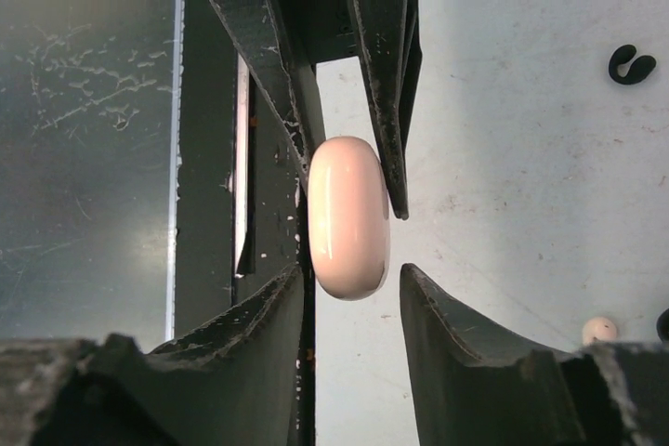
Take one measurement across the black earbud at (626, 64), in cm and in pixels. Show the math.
True span ≈ 2.5 cm
Edges: (611, 56), (645, 76)
Apparent span = √((645 − 611)² + (76 − 56)²) = 39 px
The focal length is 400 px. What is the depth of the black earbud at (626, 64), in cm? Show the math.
Distance from the camera = focal length × true span ÷ apparent span = 400 × 2.5 ÷ 39 = 25.6 cm
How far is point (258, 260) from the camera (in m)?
0.335
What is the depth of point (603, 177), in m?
0.269
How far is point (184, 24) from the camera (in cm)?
37.7
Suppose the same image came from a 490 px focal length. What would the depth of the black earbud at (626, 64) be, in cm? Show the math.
Distance from the camera = focal length × true span ÷ apparent span = 490 × 2.5 ÷ 39 = 31.4 cm
